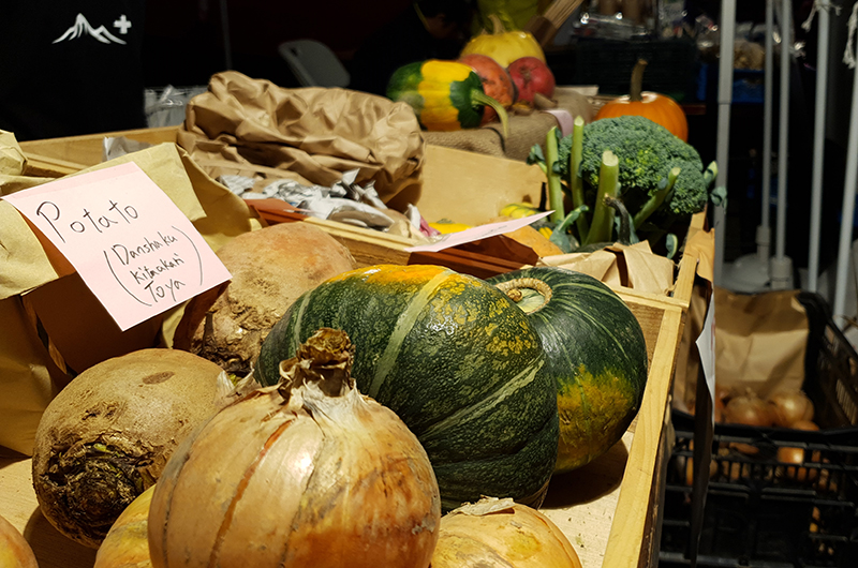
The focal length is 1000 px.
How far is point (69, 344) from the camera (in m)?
0.551
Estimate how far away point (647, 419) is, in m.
0.573
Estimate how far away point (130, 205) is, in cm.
55.7
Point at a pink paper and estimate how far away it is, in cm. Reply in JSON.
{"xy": [477, 233], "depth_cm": 67.9}
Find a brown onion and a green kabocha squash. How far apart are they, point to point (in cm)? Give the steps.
Brown onion: at (299, 479), depth ≈ 36.7 cm
Green kabocha squash: at (441, 372), depth ≈ 46.1 cm
Offset in the image plane ≈ 6.2 cm
Depth offset = 46.1 - 36.7 = 9.4 cm
Total distance = √(offset in the image plane² + depth offset²) = √(6.2² + 9.4²) = 11.3 cm
